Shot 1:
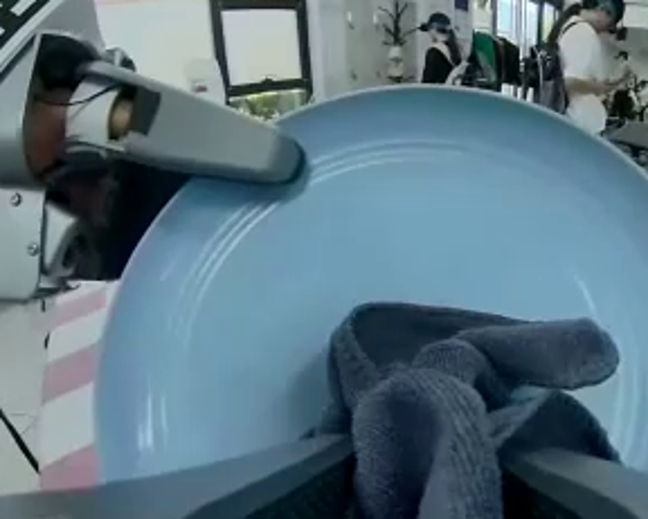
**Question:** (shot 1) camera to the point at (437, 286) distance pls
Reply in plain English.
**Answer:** The point at (437, 286) sits about 15.7 cm away.

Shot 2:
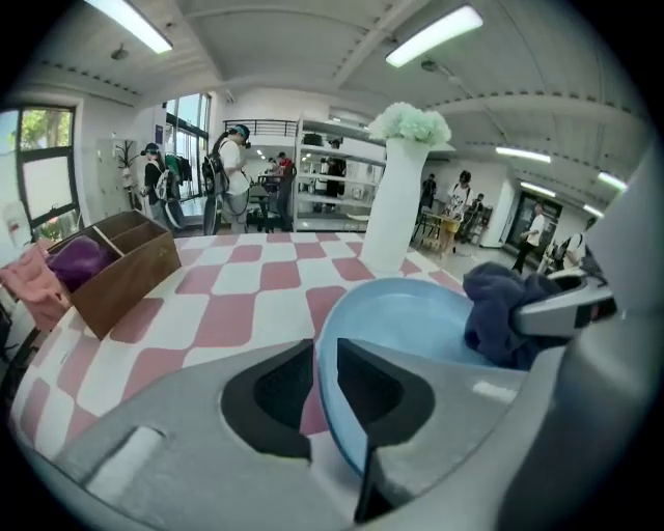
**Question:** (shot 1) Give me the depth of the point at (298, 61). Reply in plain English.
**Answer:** 330.4 cm from the camera.

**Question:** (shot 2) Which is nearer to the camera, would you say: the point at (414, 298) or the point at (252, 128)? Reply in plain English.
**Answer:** I'd say the point at (414, 298).

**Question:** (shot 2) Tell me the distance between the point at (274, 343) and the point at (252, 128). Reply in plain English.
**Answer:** It's about 657.8 cm.

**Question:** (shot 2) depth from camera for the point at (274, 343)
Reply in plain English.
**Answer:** Close to 15.0 cm.

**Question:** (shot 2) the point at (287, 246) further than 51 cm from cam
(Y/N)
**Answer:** N

